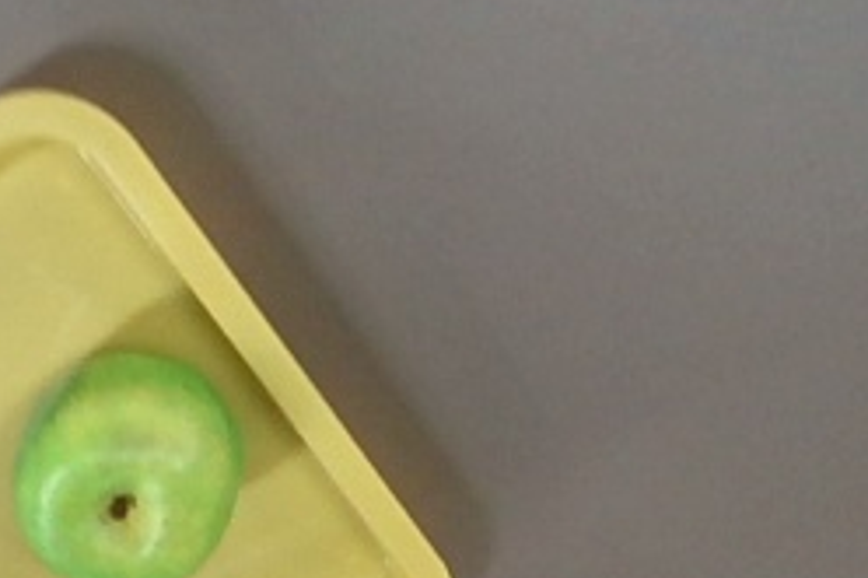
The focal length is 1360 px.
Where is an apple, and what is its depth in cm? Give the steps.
Location: (127, 474)
Opposite edges: (25, 437), (231, 505)
Apparent size = √((231 - 25)² + (505 - 437)²) = 217 px
Physical size ≈ 7.1 cm
Distance from the camera = focal length × physical size / apparent size = 1360 × 7.1 / 217 = 44.5 cm
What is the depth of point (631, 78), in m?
0.45
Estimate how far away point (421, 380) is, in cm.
50.1
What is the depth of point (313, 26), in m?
0.44
